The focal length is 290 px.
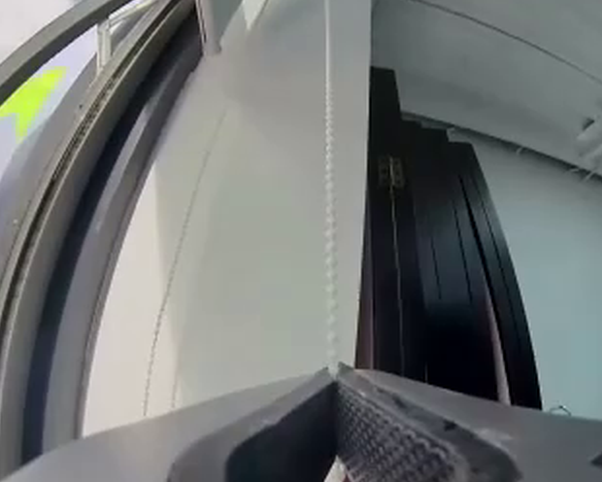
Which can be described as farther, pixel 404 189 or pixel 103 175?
pixel 404 189

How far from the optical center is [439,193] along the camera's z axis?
51.4 cm

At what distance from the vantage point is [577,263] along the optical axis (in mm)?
1453

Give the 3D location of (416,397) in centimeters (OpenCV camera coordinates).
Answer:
(3.5, 4.9, 8.1)

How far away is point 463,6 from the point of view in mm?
1061

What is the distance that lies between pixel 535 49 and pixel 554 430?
1.921 m

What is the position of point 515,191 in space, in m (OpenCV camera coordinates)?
(1.379, -0.320, 1.591)

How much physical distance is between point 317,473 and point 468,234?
51.4 centimetres

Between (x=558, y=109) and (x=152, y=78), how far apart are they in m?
2.186

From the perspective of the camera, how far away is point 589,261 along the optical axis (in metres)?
1.466

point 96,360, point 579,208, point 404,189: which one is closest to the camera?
point 96,360

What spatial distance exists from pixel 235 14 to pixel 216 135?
0.268 m

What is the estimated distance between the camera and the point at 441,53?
130.9 cm

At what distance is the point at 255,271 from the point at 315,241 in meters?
0.065

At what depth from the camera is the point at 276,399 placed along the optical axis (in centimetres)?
8.4

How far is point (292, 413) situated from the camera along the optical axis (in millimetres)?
78

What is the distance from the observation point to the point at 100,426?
0.714 ft

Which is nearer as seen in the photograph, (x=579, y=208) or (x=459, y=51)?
(x=459, y=51)

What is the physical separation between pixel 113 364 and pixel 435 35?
5.818ft

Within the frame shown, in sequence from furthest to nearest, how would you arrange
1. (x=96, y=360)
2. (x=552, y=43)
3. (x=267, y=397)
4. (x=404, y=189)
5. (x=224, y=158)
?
1. (x=552, y=43)
2. (x=404, y=189)
3. (x=224, y=158)
4. (x=96, y=360)
5. (x=267, y=397)

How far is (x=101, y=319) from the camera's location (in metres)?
0.248

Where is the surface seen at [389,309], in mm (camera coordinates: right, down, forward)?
(104, 83, 333)

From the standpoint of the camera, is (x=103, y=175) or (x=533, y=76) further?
(x=533, y=76)
